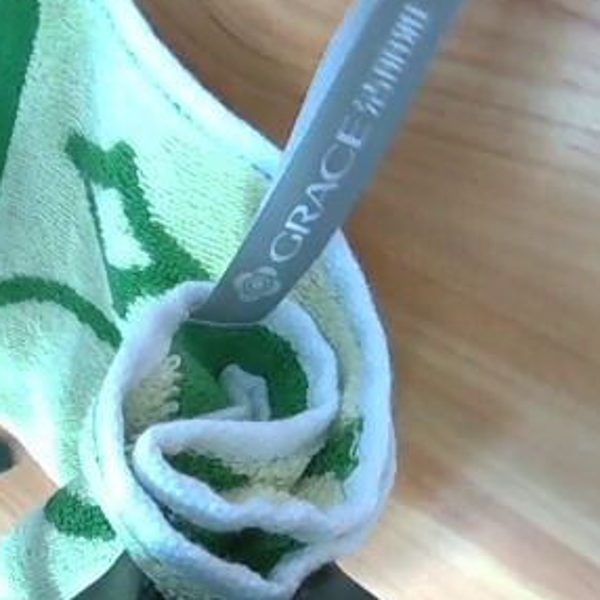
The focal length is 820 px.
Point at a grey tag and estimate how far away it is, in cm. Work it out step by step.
Pixel: (376, 59)
Endpoints: (300, 112), (380, 154)
Size in the image = √((380 - 300)² + (154 - 112)²) = 90 px
Actual size ≈ 1.3 cm
Distance = focal length × actual size / size in the image = 820 × 1.3 / 90 = 11.8 cm
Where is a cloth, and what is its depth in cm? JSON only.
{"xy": [223, 454], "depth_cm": 12.3}
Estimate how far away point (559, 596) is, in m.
0.148
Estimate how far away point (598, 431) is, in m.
0.126
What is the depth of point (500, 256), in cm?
12.4
